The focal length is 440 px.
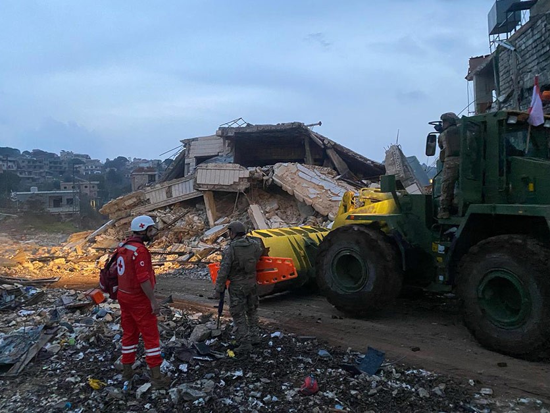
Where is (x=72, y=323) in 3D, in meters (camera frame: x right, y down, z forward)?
(-3.12, 1.80, 6.71)

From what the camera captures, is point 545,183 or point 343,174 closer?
point 545,183

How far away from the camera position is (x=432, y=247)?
20.8 feet

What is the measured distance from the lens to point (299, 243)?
8098mm

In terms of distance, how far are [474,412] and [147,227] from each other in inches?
143

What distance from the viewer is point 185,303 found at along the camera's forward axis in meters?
8.27

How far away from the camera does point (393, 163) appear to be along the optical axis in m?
16.3

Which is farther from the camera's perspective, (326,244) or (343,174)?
(343,174)

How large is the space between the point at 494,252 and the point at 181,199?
46.7 feet

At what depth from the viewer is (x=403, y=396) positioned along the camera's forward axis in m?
4.18

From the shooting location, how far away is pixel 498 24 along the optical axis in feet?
67.0

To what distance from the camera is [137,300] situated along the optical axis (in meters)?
4.58

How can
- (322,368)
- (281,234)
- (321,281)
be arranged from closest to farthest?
(322,368) → (321,281) → (281,234)

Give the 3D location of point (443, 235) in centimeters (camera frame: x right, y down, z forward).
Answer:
(239, 41, 624)

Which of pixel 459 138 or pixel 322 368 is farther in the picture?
pixel 459 138

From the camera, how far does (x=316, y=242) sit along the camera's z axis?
27.6ft

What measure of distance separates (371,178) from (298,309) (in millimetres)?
11978

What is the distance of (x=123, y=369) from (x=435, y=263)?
432 cm

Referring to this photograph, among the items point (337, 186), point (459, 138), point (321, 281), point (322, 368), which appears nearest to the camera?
point (322, 368)

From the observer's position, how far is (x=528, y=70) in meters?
15.3

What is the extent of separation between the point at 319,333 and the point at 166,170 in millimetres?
18336

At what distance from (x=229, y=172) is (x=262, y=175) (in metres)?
1.24

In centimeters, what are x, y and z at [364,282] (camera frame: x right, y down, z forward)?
(131, 111, 641)
